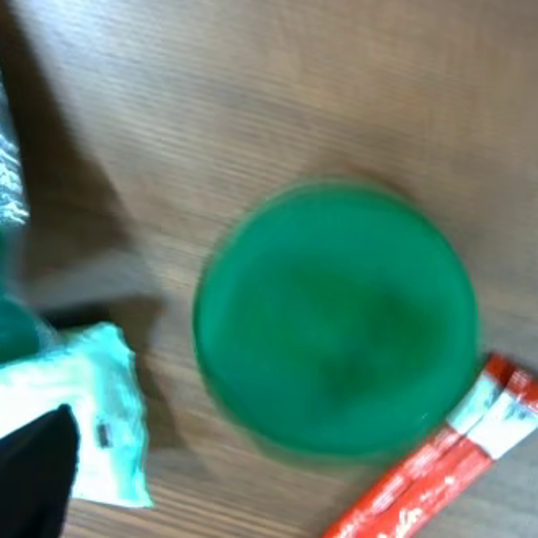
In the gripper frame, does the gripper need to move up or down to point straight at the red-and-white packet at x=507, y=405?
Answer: Shift down.
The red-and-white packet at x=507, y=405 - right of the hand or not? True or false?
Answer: True
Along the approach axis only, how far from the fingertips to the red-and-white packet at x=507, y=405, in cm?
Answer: The red-and-white packet at x=507, y=405: 9.3 cm.
